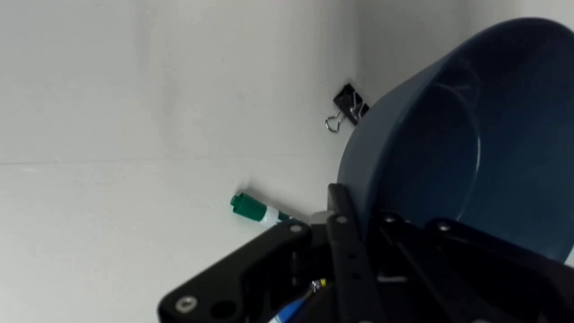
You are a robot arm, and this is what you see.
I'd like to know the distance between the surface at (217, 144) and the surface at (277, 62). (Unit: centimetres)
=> Close to 8.4cm.
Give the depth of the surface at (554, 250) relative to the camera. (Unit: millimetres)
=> Close to 194mm.
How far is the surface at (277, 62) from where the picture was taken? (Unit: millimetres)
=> Roughly 271mm.
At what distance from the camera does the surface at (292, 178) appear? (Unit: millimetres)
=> The camera is 292mm from the surface at (292, 178).
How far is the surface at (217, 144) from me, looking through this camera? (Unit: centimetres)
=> Roughly 26.5cm.
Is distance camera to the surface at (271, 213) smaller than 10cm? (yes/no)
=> No
